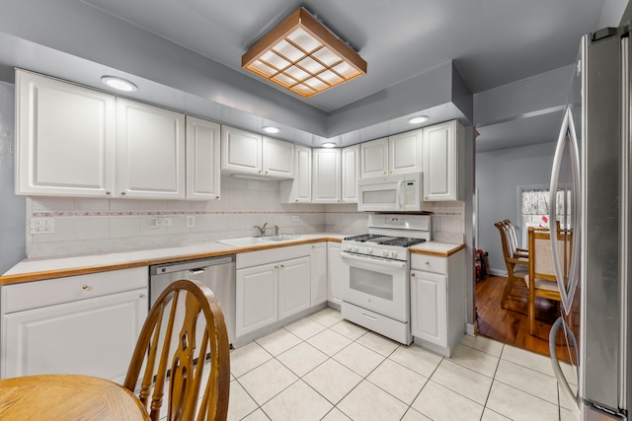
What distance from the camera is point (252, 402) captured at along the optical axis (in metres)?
1.57

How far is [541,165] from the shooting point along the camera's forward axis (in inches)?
171

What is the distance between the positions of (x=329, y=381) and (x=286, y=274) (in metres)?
1.04

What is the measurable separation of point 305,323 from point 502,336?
1970mm

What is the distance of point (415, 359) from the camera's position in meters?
2.02

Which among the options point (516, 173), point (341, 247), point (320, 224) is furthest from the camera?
point (516, 173)

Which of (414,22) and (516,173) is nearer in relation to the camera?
(414,22)

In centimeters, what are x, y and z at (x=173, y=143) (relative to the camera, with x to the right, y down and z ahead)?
(-123, -58, 207)

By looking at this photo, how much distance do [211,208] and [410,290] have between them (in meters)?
2.18

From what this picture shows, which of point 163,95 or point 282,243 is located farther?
point 282,243

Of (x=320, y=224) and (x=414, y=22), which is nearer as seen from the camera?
(x=414, y=22)

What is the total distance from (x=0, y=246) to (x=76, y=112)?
3.30 feet

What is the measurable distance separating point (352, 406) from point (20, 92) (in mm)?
2838

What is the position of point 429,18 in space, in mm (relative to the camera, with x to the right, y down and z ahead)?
(744, -1267, 1575)

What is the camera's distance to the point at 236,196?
2.82 metres

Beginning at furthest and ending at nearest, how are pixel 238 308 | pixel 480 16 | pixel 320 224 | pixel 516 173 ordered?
pixel 516 173 → pixel 320 224 → pixel 238 308 → pixel 480 16

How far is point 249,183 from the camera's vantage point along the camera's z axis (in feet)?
9.64

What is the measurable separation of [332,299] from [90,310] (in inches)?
86.2

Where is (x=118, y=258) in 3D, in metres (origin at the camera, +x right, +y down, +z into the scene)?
(-1.38, 0.34, 1.67)

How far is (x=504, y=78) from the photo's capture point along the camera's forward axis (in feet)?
7.43

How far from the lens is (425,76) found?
2123mm

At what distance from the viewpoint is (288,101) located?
99.3 inches

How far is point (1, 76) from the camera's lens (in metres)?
1.54
